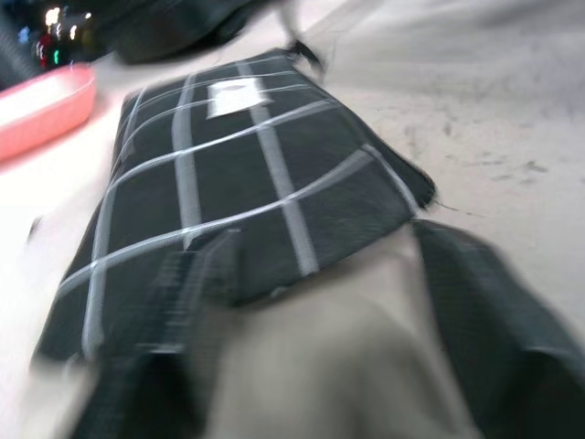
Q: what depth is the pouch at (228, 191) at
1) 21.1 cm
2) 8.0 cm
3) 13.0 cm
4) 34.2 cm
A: 3
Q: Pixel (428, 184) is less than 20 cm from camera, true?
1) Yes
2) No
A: 1
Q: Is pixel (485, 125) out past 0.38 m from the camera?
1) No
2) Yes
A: 1
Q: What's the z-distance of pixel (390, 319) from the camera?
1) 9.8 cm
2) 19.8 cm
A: 1
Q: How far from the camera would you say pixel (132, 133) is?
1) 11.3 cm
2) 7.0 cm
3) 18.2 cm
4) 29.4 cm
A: 3
